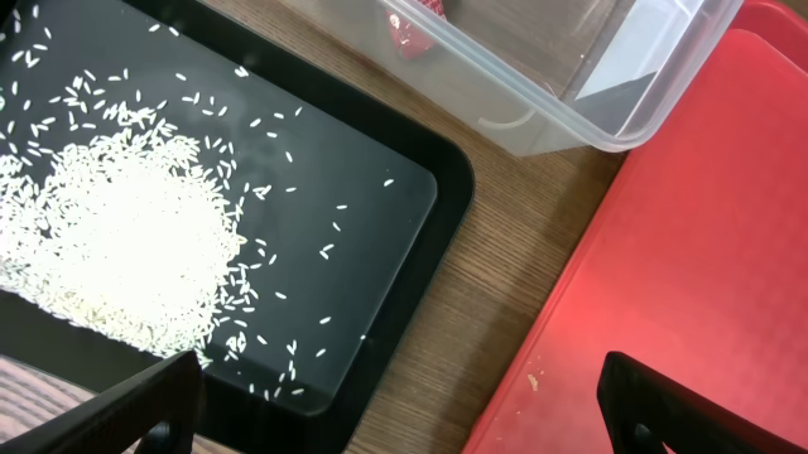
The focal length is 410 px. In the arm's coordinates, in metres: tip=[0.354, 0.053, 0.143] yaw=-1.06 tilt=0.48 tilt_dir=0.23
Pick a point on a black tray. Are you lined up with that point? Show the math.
Black tray: at (307, 424)
Spot straight below the gripper: (365, 285)
Offset right in the image ≈ -0.033 m
Offset up in the image ≈ -0.079 m
Image right, in the arm's axes = (cos(yaw), sin(yaw)) = (cos(-1.06), sin(-1.06)) = (0.489, -0.872)
Image up, in the arm's axes = (-sin(yaw), cos(yaw)) = (0.872, 0.489)
Move = offset right × image right + offset up × image up = -0.033 × (0.489, -0.872) + (-0.079) × (0.872, 0.489) = (-0.085, -0.010) m
Target = tip + move = (0.354, 0.053) + (-0.085, -0.010) = (0.269, 0.043) m
Distance to move = √((-0.085)² + (-0.010)²) = 0.086 m
Lined up (within 0.02 m)? 0.086 ≥ 0.02, so no
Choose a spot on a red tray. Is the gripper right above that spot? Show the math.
Red tray: at (679, 291)
Spot straight below the gripper: (365, 285)
Offset right in the image ≈ 0.215 m
Offset up in the image ≈ -0.006 m
Image right, in the arm's axes = (cos(yaw), sin(yaw)) = (cos(-1.06), sin(-1.06)) = (0.489, -0.872)
Image up, in the arm's axes = (-sin(yaw), cos(yaw)) = (0.872, 0.489)
Move = offset right × image right + offset up × image up = 0.215 × (0.489, -0.872) + (-0.006) × (0.872, 0.489) = (0.100, -0.190) m
Target = tip + move = (0.354, 0.053) + (0.100, -0.190) = (0.454, -0.137) m
Distance to move = √(0.100² + (-0.190)²) = 0.215 m
Lined up (within 0.02 m)? 0.215 ≥ 0.02, so no
